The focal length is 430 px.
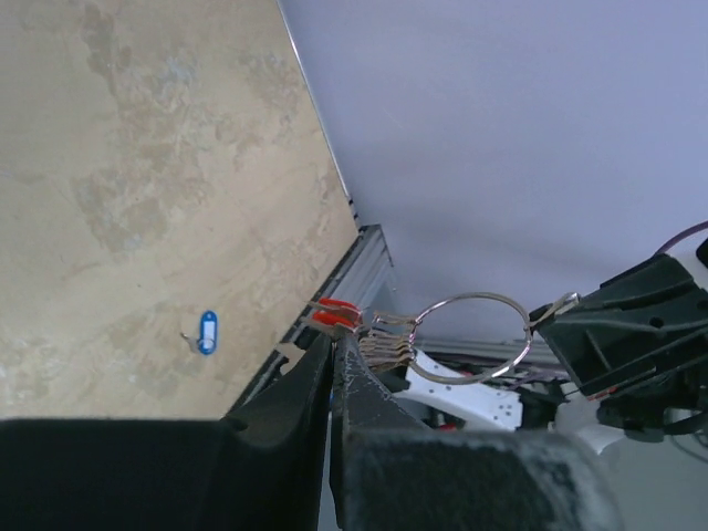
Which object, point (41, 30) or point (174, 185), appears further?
point (174, 185)

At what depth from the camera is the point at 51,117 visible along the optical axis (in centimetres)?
34.6

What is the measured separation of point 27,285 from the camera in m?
0.331

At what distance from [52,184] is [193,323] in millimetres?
189

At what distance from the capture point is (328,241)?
69.5 centimetres

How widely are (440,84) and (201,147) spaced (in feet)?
1.144

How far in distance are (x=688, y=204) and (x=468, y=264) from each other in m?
0.339

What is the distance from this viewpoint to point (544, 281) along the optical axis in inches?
29.50

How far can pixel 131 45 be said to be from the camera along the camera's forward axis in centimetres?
40.4

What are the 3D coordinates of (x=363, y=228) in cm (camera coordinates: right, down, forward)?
(0.7, -7.9, 83.0)

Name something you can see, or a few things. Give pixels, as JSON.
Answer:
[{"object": "ring", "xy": [476, 337]}]

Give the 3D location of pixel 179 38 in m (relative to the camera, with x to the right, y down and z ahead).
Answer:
(-0.190, -0.245, 0.451)

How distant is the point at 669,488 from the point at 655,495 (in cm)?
2.4

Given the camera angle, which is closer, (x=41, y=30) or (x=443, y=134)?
(x=41, y=30)

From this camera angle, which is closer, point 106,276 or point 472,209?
point 106,276

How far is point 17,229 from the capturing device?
325 mm

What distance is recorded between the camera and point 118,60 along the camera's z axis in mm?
394

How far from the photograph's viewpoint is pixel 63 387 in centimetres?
35.4
